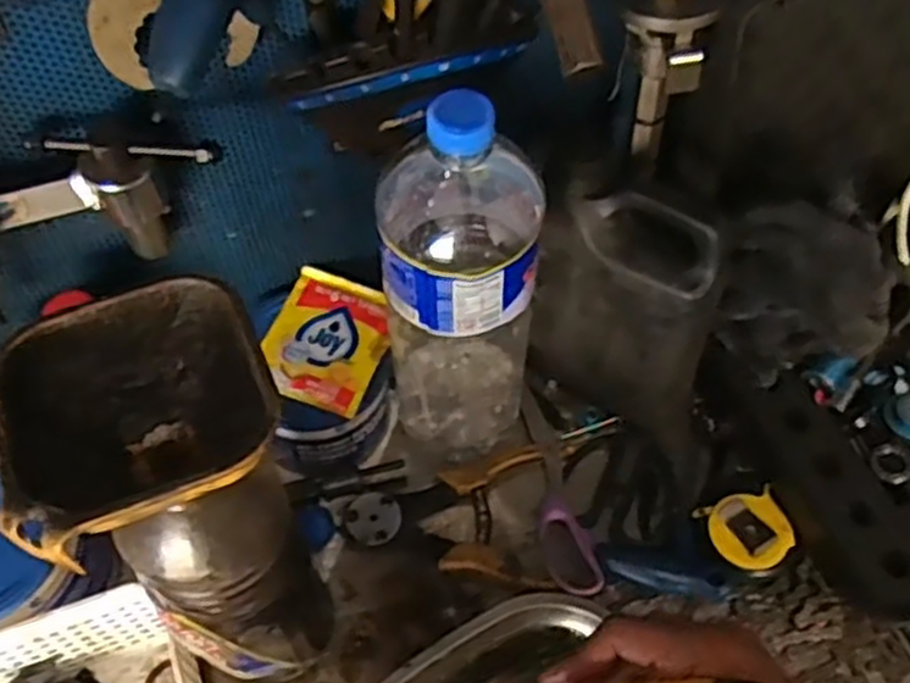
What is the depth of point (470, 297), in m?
0.482
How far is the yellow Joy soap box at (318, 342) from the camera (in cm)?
57.5
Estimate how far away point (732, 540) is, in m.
0.572
